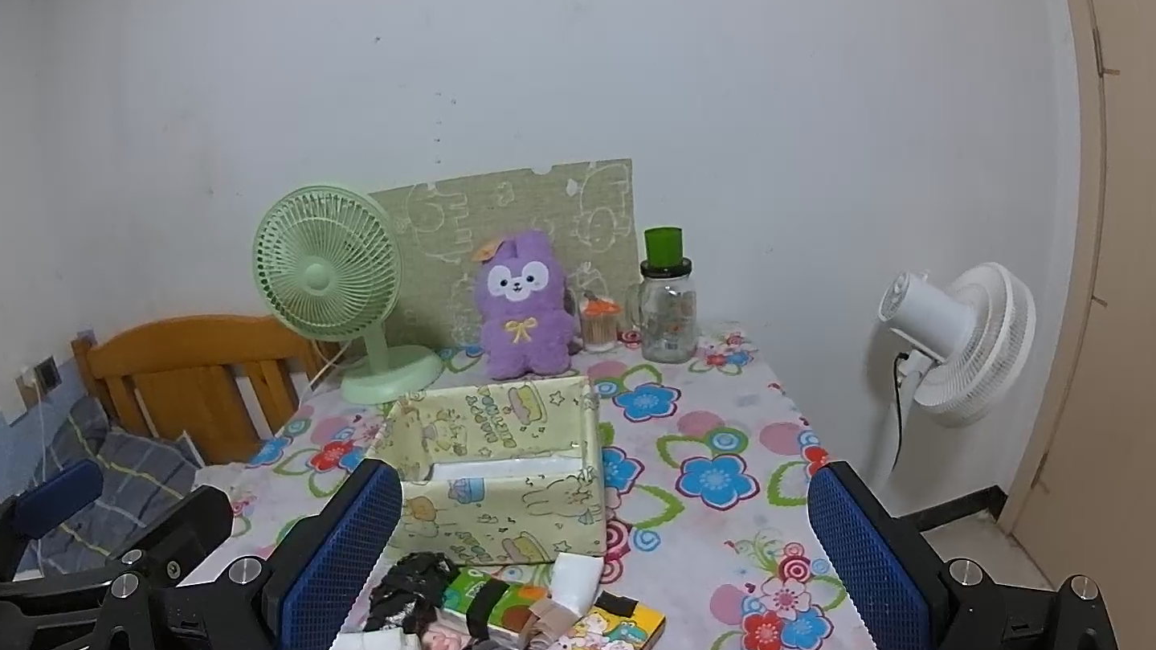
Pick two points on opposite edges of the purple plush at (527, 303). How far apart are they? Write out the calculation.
Actual size ~ 12.6 cm
Edges: (479, 309), (563, 299)
Size in pixels = sqrt((563 - 479)**2 + (309 - 299)**2) = 85 px
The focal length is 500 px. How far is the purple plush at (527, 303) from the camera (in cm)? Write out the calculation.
Distance = focal length * actual size / size in pixels = 500 * 12.6 / 85 = 74.1 cm
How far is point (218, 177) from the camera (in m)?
0.694
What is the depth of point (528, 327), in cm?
68.7
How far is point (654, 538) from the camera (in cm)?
39.4
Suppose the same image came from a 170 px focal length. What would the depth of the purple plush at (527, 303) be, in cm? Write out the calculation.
Distance = focal length * actual size / size in pixels = 170 * 12.6 / 85 = 25.2 cm
